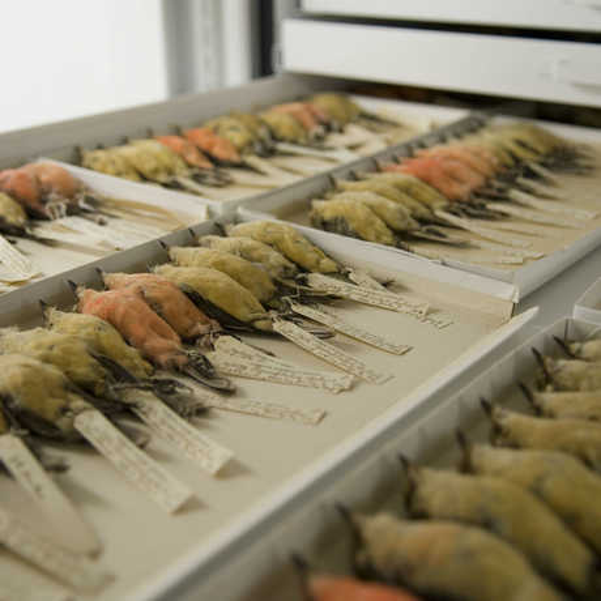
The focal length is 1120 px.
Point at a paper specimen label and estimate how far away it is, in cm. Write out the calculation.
Location: (278, 373)
Endpoints: (209, 358), (350, 386)
Size in pixels = sqrt((350 - 209)^2 + (386 - 358)^2) = 144 px
Real size: about 8.3 cm
Distance = focal length * real size / size in pixels = 1120 * 8.3 / 144 = 64.6 cm
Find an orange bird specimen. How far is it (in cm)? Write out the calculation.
Location: (148, 333)
Endpoints: (77, 289), (230, 389)
Size in pixels = sqrt((230 - 77)^2 + (389 - 289)^2) = 183 px
Real size: about 10.8 cm
Distance = focal length * real size / size in pixels = 1120 * 10.8 / 183 = 66.1 cm
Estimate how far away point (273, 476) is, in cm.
57.2
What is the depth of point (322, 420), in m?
0.611
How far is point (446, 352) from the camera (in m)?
0.678
